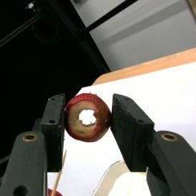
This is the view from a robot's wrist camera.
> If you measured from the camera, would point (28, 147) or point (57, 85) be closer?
point (28, 147)
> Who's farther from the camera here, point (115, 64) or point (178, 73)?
point (115, 64)
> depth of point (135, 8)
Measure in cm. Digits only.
147
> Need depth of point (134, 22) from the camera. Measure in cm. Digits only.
154
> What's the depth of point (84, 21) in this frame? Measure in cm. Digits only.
172
